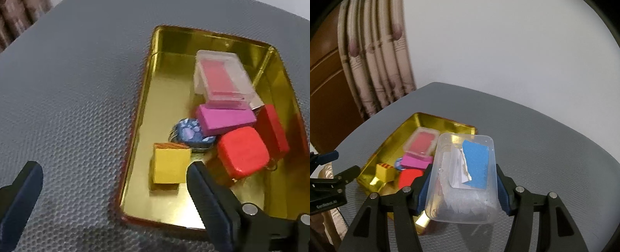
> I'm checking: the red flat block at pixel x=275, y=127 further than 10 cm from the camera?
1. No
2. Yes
2.
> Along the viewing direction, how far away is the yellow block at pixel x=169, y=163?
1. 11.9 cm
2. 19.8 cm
2.
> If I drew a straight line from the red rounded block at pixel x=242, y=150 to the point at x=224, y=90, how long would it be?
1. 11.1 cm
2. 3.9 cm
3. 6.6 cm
3.
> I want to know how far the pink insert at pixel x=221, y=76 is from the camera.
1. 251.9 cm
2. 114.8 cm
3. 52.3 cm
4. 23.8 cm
4.
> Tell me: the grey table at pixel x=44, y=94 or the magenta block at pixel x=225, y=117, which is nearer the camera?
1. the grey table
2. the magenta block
2.
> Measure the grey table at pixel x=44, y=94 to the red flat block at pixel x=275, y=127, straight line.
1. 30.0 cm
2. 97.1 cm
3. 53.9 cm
1.
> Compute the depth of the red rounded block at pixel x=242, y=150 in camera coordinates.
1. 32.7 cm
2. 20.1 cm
2.
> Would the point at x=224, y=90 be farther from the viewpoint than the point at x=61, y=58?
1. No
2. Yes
1.
